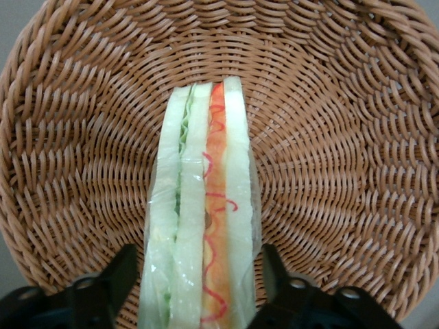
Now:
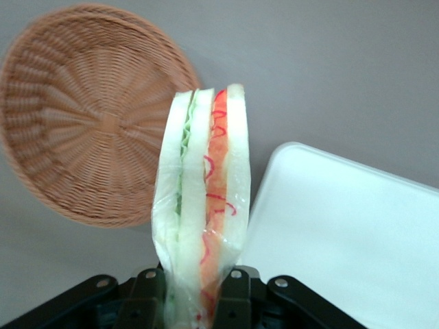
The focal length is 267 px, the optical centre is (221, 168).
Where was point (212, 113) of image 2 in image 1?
moved
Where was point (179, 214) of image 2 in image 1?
moved
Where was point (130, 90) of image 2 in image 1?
[281, 131]
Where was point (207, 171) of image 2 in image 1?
moved
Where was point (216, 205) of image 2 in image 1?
moved
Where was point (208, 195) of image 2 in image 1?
moved
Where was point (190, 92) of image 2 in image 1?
moved
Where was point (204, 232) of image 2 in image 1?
moved
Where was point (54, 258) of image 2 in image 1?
out of view
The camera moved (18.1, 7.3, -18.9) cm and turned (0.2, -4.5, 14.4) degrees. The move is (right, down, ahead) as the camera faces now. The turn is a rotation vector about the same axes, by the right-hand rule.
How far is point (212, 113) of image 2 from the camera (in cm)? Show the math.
Match in image 1: it moved, so can't triangulate
Depth ≈ 15.2 cm
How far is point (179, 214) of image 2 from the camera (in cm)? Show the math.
Match in image 1: it moved, so can't triangulate
Depth ≈ 12.6 cm
